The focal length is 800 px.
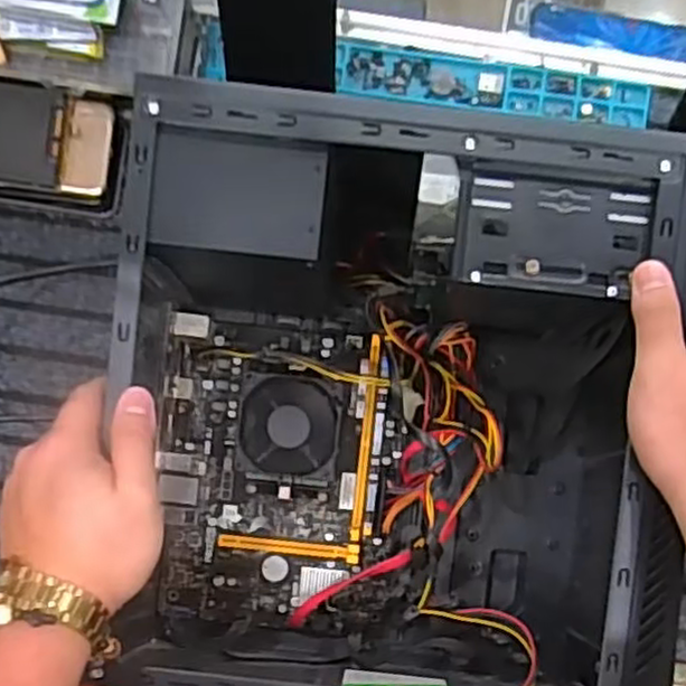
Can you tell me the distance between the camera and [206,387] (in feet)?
2.013

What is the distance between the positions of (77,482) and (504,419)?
0.330 metres

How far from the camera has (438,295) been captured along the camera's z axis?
0.568 meters

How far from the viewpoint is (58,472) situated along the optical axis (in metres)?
0.426

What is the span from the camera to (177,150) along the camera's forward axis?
0.499 meters

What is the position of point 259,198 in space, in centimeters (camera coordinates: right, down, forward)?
(-4.7, -7.4, 49.6)

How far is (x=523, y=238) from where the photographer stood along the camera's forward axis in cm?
48.6

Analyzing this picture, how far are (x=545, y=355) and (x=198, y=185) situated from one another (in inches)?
10.71

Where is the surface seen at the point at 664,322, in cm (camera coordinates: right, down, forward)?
(17.3, -0.6, 43.8)

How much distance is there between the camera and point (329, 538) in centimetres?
58.5

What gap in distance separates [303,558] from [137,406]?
0.199 m

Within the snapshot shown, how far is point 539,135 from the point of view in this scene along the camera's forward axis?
1.596 ft

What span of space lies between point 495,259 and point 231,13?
27.3cm

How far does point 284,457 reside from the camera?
22.67 inches

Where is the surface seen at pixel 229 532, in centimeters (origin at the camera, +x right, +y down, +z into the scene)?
(-8.5, 14.6, 59.1)

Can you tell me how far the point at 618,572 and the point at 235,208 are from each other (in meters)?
0.305

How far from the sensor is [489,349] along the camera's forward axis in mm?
626

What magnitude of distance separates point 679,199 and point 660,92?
23.1 cm
